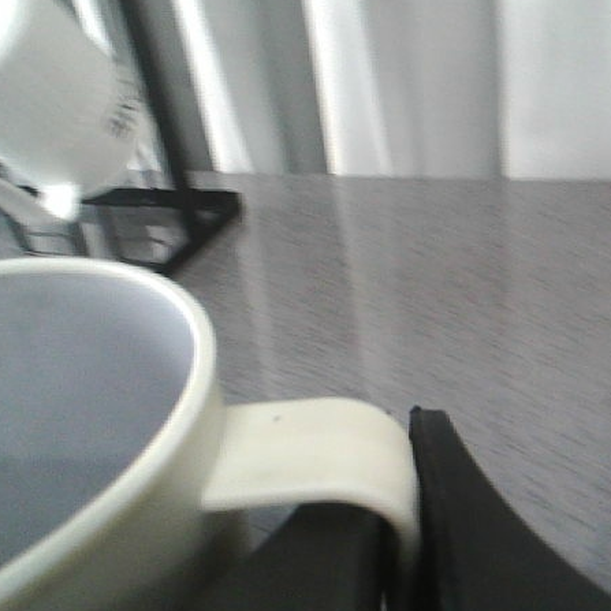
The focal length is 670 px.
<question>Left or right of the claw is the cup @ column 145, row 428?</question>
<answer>left</answer>
